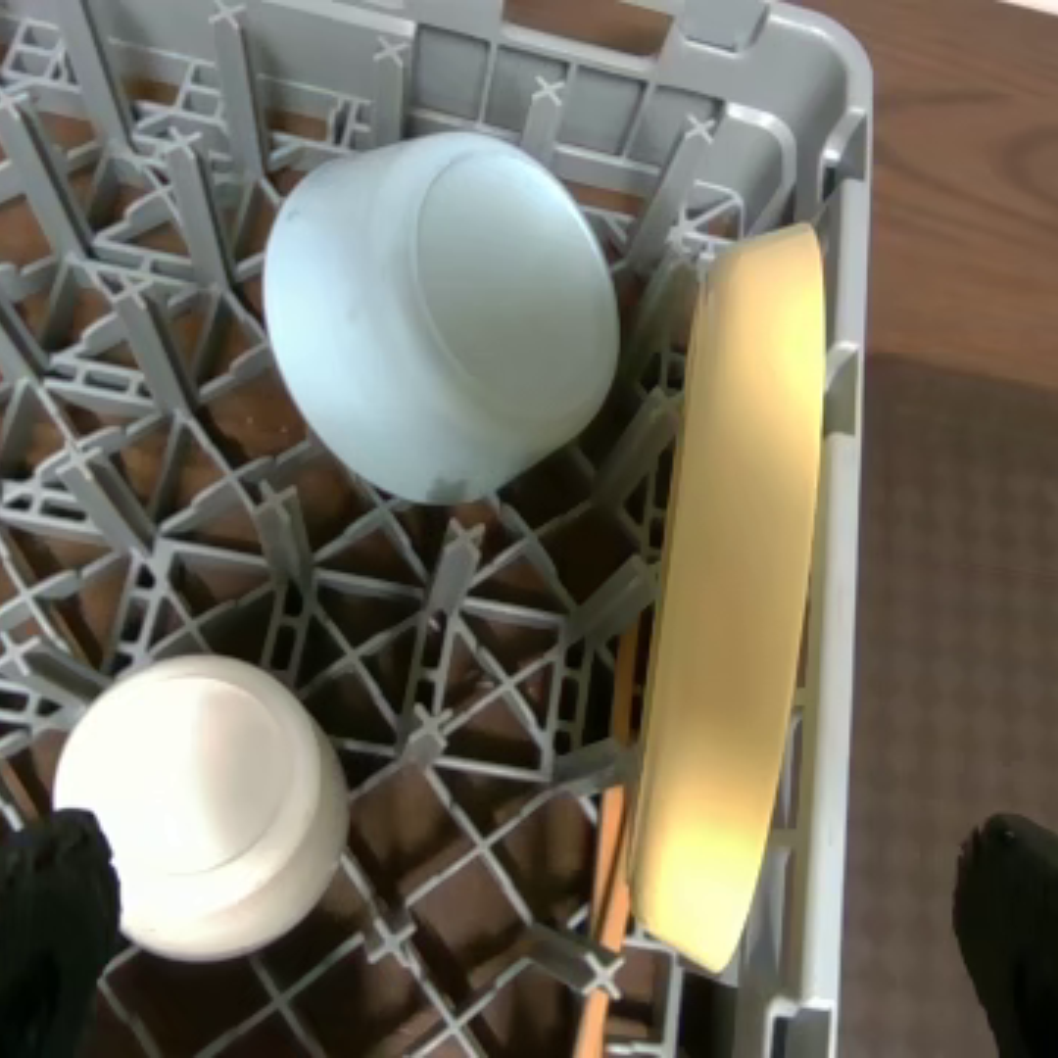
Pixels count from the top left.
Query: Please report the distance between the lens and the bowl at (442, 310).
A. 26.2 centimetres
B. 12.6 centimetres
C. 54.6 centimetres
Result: A. 26.2 centimetres
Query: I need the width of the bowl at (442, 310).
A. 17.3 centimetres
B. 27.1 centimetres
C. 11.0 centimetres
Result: C. 11.0 centimetres
